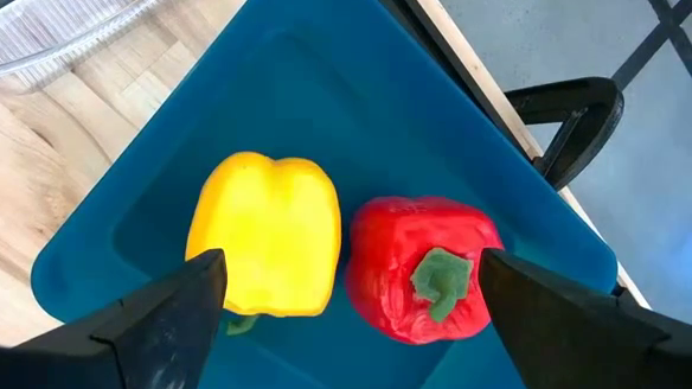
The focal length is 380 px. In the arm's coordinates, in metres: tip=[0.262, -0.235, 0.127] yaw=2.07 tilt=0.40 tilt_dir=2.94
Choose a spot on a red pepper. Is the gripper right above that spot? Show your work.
Red pepper: pixel (420, 238)
Where the gripper would land: (308, 238)
Offset right in the picture ~ 0.055 m
Offset up in the picture ~ -0.003 m
Picture right, in the arm's axes = (cos(yaw), sin(yaw)) = (cos(2.07), sin(2.07)) = (-0.479, 0.878)
Picture up, in the arm's axes = (-sin(yaw), cos(yaw)) = (-0.878, -0.479)
Move = offset right * picture right + offset up * picture up = 0.055 * (-0.479, 0.878) + (-0.003) * (-0.878, -0.479) = (-0.024, 0.050) m
New position = tip + move = (0.262, -0.235) + (-0.024, 0.050) = (0.238, -0.185) m
Length of the move = sqrt((-0.024)**2 + 0.050**2) = 0.055 m
Lined up (within 0.02 m)? 0.055 >= 0.02, so no
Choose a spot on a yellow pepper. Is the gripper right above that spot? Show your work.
Yellow pepper: pixel (267, 212)
Where the gripper would land: (308, 238)
Offset right in the picture ~ -0.018 m
Offset up in the picture ~ 0.011 m
Picture right, in the arm's axes = (cos(yaw), sin(yaw)) = (cos(2.07), sin(2.07)) = (-0.479, 0.878)
Picture up, in the arm's axes = (-sin(yaw), cos(yaw)) = (-0.878, -0.479)
Move = offset right * picture right + offset up * picture up = -0.018 * (-0.479, 0.878) + 0.011 * (-0.878, -0.479) = (-0.001, -0.021) m
New position = tip + move = (0.262, -0.235) + (-0.001, -0.021) = (0.261, -0.256) m
Length of the move = sqrt((-0.001)**2 + (-0.021)**2) = 0.021 m
Lined up (within 0.02 m)? 0.021 >= 0.02, so no
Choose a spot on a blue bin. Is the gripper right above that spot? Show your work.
Blue bin: pixel (314, 85)
Where the gripper would land: (308, 238)
Offset right in the picture ~ 0.019 m
Offset up in the picture ~ 0.081 m
Picture right, in the arm's axes = (cos(yaw), sin(yaw)) = (cos(2.07), sin(2.07)) = (-0.479, 0.878)
Picture up, in the arm's axes = (-sin(yaw), cos(yaw)) = (-0.878, -0.479)
Move = offset right * picture right + offset up * picture up = 0.019 * (-0.479, 0.878) + 0.081 * (-0.878, -0.479) = (-0.080, -0.022) m
New position = tip + move = (0.262, -0.235) + (-0.080, -0.022) = (0.182, -0.257) m
Length of the move = sqrt((-0.080)**2 + (-0.022)**2) = 0.083 m
Lined up (within 0.02 m)? 0.083 >= 0.02, so no
